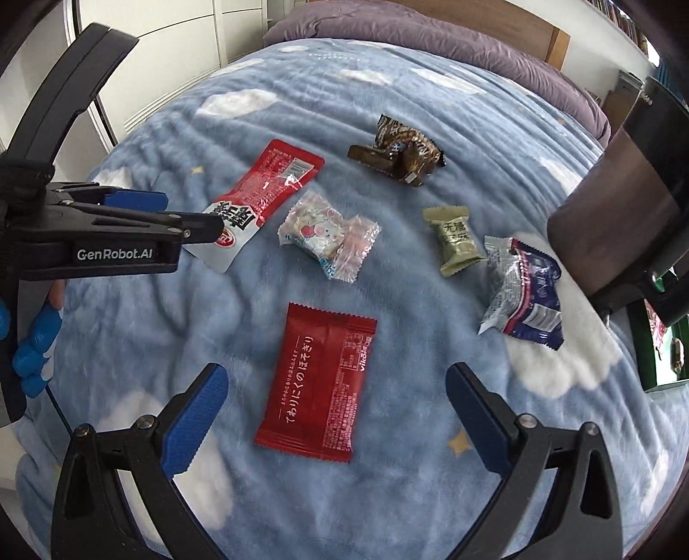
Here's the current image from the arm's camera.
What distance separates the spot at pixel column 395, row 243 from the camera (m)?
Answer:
0.186 metres
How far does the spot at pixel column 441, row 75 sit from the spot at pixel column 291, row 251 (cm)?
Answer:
63.3 centimetres
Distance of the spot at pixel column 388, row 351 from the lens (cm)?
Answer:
15.3 centimetres
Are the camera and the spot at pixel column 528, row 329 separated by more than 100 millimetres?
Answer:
yes
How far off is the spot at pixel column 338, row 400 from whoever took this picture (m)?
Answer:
0.139 metres
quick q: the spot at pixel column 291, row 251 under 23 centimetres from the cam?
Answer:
yes
